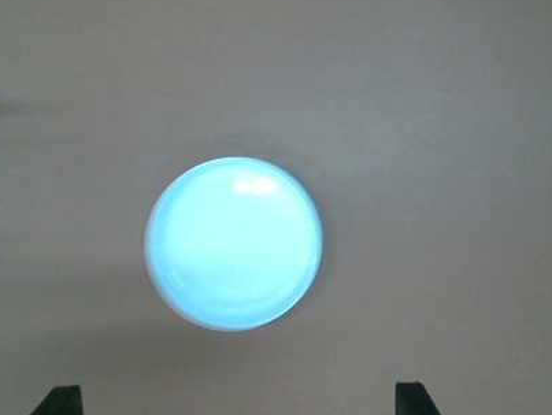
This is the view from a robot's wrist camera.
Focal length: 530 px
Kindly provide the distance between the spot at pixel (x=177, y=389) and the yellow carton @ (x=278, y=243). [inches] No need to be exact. I can't find the yellow carton in this picture.
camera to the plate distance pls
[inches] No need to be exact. 23in.
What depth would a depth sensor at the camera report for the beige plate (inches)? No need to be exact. The camera can't see the beige plate from here.
